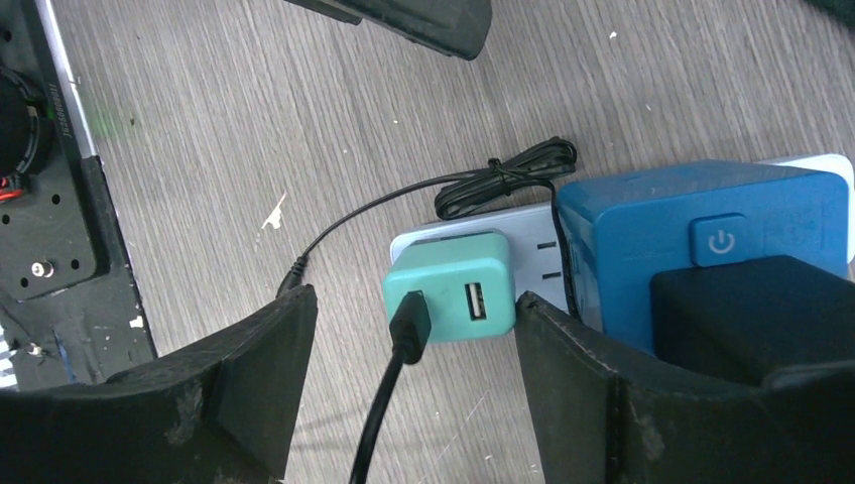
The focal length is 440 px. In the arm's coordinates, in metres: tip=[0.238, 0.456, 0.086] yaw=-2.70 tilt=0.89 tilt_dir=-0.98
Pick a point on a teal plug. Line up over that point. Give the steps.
Teal plug: pixel (453, 267)
Going straight down, the gripper lands at: (413, 300)
Error right in the image ~ 0.014 m
Error up in the image ~ 0.011 m
Image right, in the arm's axes = (cos(yaw), sin(yaw)) = (cos(-2.70), sin(-2.70)) = (-0.904, -0.427)
Image up, in the arm's axes = (-sin(yaw), cos(yaw)) = (0.427, -0.904)
Move = error right * image right + error up * image up = 0.014 * (-0.904, -0.427) + 0.011 * (0.427, -0.904) = (-0.008, -0.016) m
New position = tip + move = (0.238, 0.456) + (-0.008, -0.016) = (0.230, 0.440) m
Length of the move = sqrt((-0.008)**2 + (-0.016)**2) = 0.018 m
Lined up already (within 0.02 m)? 0.018 < 0.02, so yes
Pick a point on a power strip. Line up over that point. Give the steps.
Power strip: pixel (523, 222)
Going straight down, the gripper lands at: (413, 300)
Error right in the image ~ 0.039 m
Error up in the image ~ 0.028 m
Image right, in the arm's axes = (cos(yaw), sin(yaw)) = (cos(-2.70), sin(-2.70)) = (-0.904, -0.427)
Image up, in the arm's axes = (-sin(yaw), cos(yaw)) = (0.427, -0.904)
Move = error right * image right + error up * image up = 0.039 * (-0.904, -0.427) + 0.028 * (0.427, -0.904) = (-0.023, -0.042) m
New position = tip + move = (0.238, 0.456) + (-0.023, -0.042) = (0.215, 0.414) m
Length of the move = sqrt((-0.023)**2 + (-0.042)**2) = 0.048 m
Lined up already (within 0.02 m)? 0.048 >= 0.02, so no
